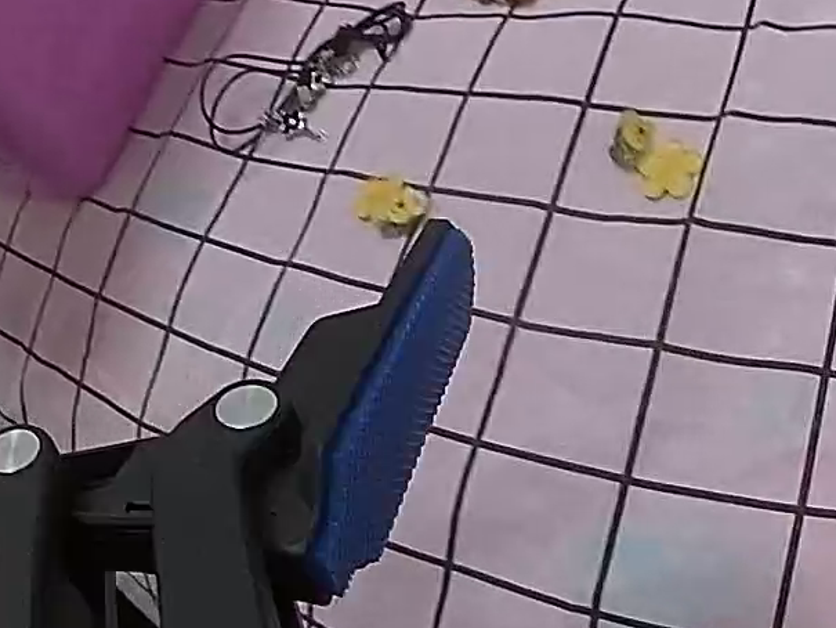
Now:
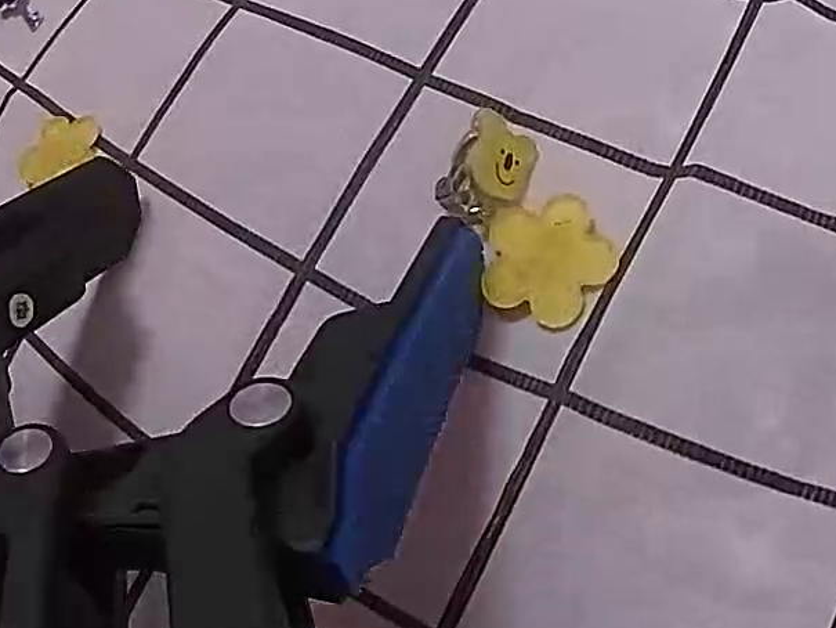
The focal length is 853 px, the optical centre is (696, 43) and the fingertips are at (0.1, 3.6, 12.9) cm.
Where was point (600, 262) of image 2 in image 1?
[695, 162]
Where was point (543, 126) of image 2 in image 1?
[652, 113]
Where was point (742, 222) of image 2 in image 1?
[759, 130]
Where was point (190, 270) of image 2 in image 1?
[486, 226]
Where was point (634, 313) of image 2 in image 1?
[715, 181]
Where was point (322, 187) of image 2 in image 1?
[549, 167]
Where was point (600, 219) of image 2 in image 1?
[690, 146]
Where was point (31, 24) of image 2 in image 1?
[315, 138]
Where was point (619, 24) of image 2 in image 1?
[679, 57]
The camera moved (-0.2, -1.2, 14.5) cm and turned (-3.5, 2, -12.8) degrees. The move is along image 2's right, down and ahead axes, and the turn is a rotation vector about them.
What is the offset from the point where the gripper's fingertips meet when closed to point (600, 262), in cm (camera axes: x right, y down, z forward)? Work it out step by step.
In image 1: (695, 162)
Lens distortion: small
Without the rotation = (695, 162) rotated by (3.5, -2, 12.8) degrees = (645, 103)
Parallax in y = 103 − 262 = -159 px
Pixels from centre = 103 − 43 = 60 px
Depth = (focal length × move down − pixels from centre × move ahead) ÷ parallax = (853 × (-1.2) − 60 × 14.5) ÷ (-159) = (-1023.6 − 870) ÷ (-159) = -1893.6 ÷ (-159) = 11.9 cm
Right of the camera = (x − centre x) × depth ÷ focal length = (600 − 696) × 11.9 ÷ 853 = -1.3 cm
Down from the camera = (y − centre y) × depth ÷ focal length = (262 − 43) × 11.9 ÷ 853 = 3.1 cm
From the fingertips = (right, down, depth) − fingertips = (-1.3, 3.1, 11.9) − (0.1, 3.6, 12.9) = (-1.4, -0.5, -1.0) cm
Between the fingers? yes
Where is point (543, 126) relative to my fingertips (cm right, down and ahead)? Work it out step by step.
In image 1: (652, 113)
Lens distortion: small
Without the rotation = (652, 113) rotated by (3.5, -2, 12.8) degrees = (614, 46)
Parallax in y = 46 − 126 = -80 px
Pixels from centre = 46 − 43 = 3 px
Depth = (focal length × move down − pixels from centre × move ahead) ÷ parallax = (853 × (-1.2) − 3 × 14.5) ÷ (-80) = (-1023.6 − 43.5) ÷ (-80) = -1067.1 ÷ (-80) = 13.3 cm
Right of the camera = (x − centre x) × depth ÷ focal length = (543 − 696) × 13.3 ÷ 853 = -2.4 cm
Down from the camera = (y − centre y) × depth ÷ focal length = (126 − 43) × 13.3 ÷ 853 = 1.3 cm
From the fingertips = (right, down, depth) − fingertips = (-2.4, 1.3, 13.3) − (0.1, 3.6, 12.9) = (-2.5, -2.3, 0.4) cm
Between the fingers? no
